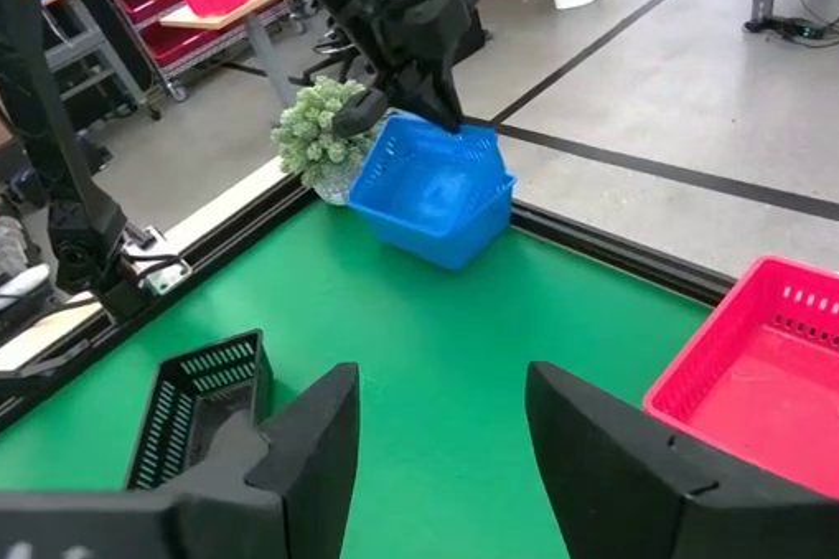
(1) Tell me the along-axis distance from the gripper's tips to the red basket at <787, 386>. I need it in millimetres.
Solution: 216 mm
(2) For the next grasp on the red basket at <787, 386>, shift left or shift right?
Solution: Right
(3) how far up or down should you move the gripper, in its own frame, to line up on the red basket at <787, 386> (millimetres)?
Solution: Down 128 mm
